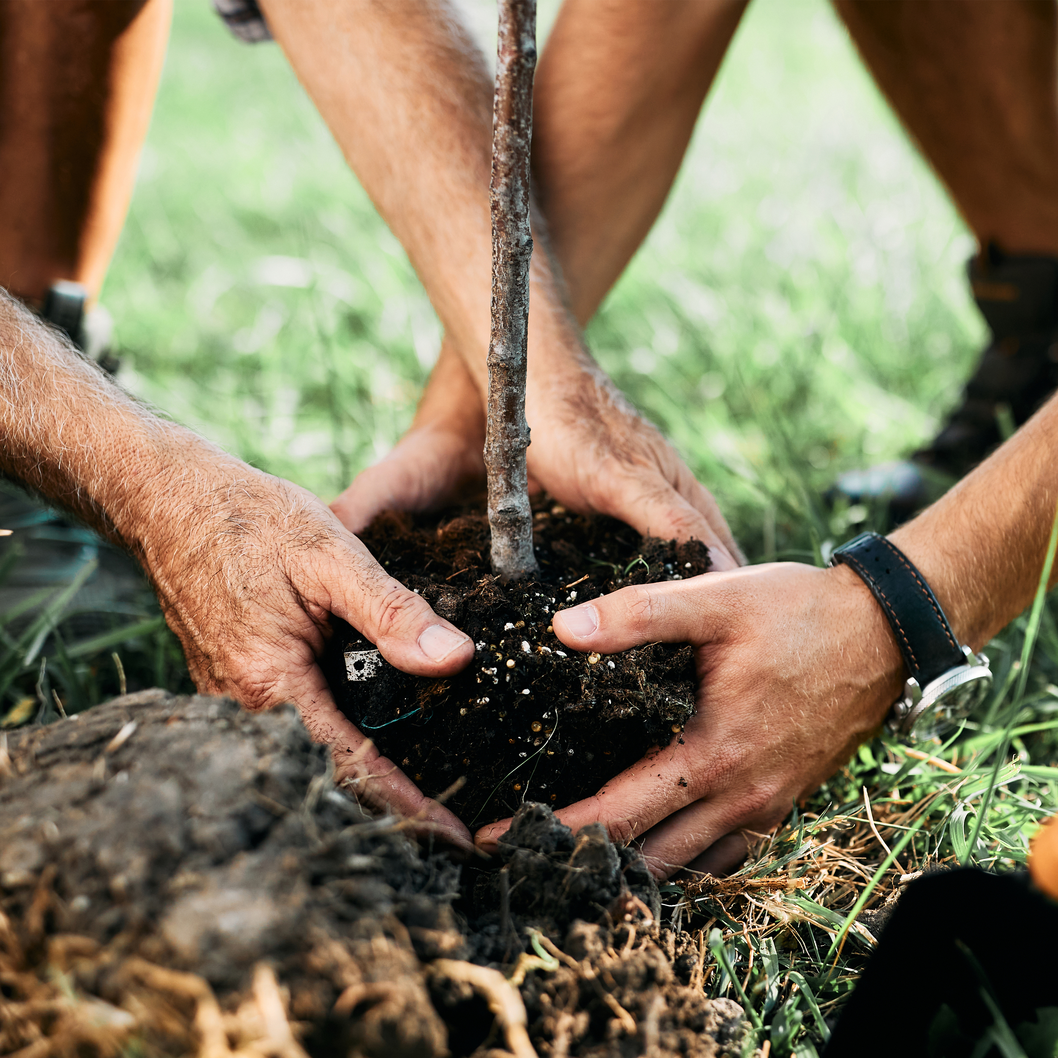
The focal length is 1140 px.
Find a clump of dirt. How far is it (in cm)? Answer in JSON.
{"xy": [520, 663], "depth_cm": 43.5}
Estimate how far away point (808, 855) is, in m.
0.462
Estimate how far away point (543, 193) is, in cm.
63.5
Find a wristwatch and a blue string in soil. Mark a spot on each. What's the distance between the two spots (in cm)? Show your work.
Wristwatch: at (917, 640), depth: about 46.4 cm
Blue string in soil: at (395, 721), depth: about 43.9 cm
Gap in the image plane: about 21.2 cm
Depth gap = 46.4 - 43.9 = 2.5 cm
Straight-line distance = sqrt(gap in the image plane^2 + depth gap^2) = sqrt(21.2^2 + 2.5^2) = 21.3 cm
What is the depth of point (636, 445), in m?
0.529
